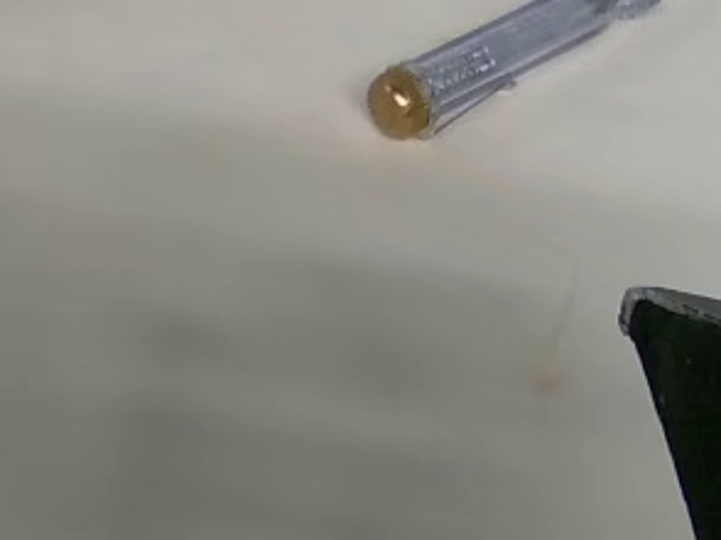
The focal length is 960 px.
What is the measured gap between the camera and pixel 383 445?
0.141 metres

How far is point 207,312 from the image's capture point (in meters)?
0.153

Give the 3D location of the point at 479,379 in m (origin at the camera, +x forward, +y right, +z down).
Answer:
(0.149, 0.017, 0.016)

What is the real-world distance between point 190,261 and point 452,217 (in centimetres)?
4.5

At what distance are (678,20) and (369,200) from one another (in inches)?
3.11

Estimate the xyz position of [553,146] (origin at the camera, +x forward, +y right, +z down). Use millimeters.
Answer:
(180, 34, -22)

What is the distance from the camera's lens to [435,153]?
0.177 metres

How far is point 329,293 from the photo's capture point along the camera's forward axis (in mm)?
158

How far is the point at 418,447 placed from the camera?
141mm

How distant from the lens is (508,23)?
0.193 m

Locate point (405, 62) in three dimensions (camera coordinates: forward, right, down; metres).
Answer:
(0.180, 0.008, -0.038)

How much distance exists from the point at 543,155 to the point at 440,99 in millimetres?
21

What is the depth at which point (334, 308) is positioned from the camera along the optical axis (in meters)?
0.156

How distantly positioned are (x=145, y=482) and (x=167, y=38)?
95mm

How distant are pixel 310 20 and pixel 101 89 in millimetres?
45

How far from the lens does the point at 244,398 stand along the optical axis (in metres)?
0.144

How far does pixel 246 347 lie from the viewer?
0.492 ft

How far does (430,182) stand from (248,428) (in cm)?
5.7
